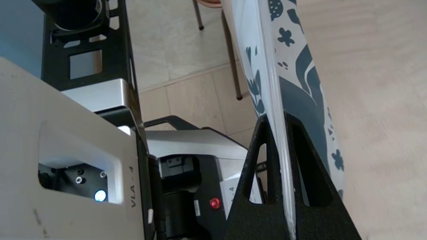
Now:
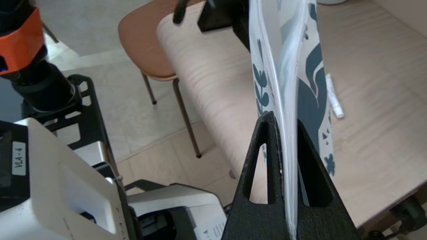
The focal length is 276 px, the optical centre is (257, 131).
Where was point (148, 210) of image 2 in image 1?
[175, 152]
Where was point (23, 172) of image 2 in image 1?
out of view
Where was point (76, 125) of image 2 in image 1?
[99, 52]
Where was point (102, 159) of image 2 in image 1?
[122, 101]
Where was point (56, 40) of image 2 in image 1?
out of view
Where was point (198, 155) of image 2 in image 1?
[239, 97]
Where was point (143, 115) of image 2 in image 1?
[187, 41]
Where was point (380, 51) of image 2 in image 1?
out of view
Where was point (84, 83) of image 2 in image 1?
out of view
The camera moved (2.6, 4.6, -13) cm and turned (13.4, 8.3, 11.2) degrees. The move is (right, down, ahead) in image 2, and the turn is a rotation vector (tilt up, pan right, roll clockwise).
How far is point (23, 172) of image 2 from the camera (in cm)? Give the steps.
Match in image 1: out of view, so can't triangulate
Depth by eye: about 25.8 cm
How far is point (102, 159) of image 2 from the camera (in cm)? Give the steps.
Match in image 1: (122, 101)
Lens distortion: small
Without the rotation = (122, 101) rotated by (-13.4, -8.3, -11.2) degrees = (69, 200)
Shift in y = 200 - 159 = 41 px
Pixels from centre = 200 - 131 = 69 px
Depth = (focal length * move down - pixels from centre * move ahead) / shift = (276 * 4.6 - 69 * (-13)) / 41 = (1269.6 - (-897)) / 41 = 2166.6 / 41 = 52.8 cm
